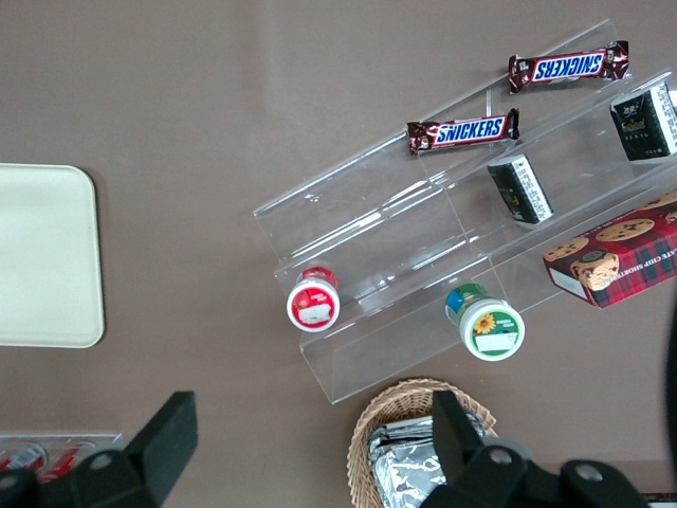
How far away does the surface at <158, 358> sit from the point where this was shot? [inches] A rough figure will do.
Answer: Depth: 24 inches.
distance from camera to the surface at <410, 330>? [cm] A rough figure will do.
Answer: Roughly 50 centimeters from the viewpoint.
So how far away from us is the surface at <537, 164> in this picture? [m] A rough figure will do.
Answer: Approximately 0.55 meters.
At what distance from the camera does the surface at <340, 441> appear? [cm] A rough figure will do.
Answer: It's about 62 centimeters away.
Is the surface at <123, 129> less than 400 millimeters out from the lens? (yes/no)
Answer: no
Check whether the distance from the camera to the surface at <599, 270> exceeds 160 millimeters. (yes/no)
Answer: yes
